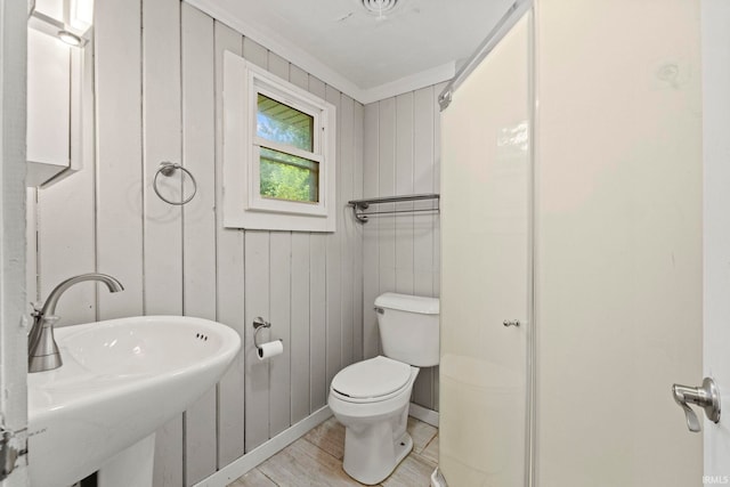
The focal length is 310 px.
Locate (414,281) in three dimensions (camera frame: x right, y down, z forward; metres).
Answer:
(0.33, 0.25, 2.02)

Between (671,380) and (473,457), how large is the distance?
2.71ft

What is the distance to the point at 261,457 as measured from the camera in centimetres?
157

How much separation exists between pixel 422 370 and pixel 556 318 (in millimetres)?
1371

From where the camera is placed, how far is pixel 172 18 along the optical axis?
4.14 ft

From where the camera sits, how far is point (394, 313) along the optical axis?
187cm

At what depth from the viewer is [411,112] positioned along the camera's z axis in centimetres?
204

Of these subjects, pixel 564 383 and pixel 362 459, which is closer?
pixel 564 383

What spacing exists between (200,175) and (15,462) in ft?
4.12

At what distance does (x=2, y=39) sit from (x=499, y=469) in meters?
1.44

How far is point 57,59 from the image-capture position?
65 cm

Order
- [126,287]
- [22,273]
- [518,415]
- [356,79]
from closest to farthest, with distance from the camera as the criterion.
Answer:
[22,273] → [518,415] → [126,287] → [356,79]

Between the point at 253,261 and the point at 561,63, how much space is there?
1.43 m

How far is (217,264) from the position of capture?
4.66 ft

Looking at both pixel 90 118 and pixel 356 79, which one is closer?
pixel 90 118

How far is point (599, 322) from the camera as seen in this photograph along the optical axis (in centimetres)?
70

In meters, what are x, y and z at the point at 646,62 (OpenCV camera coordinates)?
(0.56, -0.36, 0.61)

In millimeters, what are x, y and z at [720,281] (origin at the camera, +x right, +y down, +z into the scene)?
(495, 52, 430)

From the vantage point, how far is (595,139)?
0.70 metres

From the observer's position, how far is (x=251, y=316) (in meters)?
1.56

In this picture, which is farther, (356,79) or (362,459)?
(356,79)

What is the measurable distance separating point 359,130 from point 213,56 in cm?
106

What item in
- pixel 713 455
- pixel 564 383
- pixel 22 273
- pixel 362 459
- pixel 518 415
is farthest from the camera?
pixel 362 459
